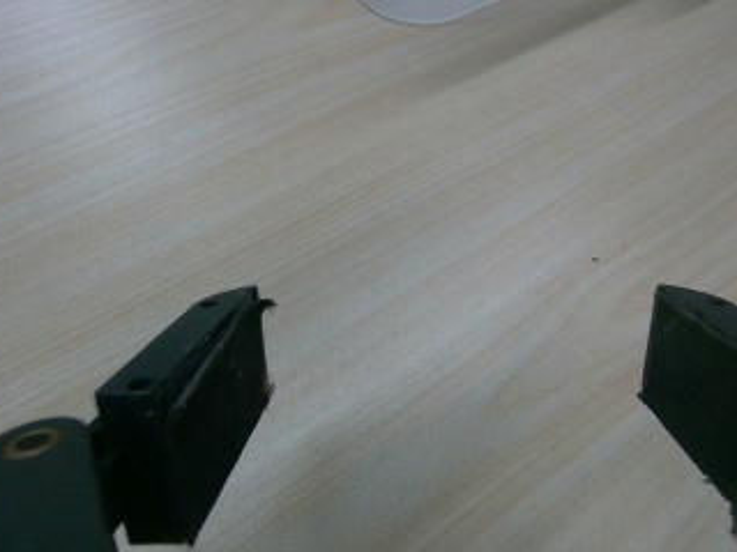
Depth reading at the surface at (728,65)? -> 0.205m
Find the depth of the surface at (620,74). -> 0.202m
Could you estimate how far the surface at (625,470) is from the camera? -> 0.124m
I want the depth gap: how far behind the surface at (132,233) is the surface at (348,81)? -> 0.036m
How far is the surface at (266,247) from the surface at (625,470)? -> 0.121m
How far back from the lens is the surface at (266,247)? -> 0.161m
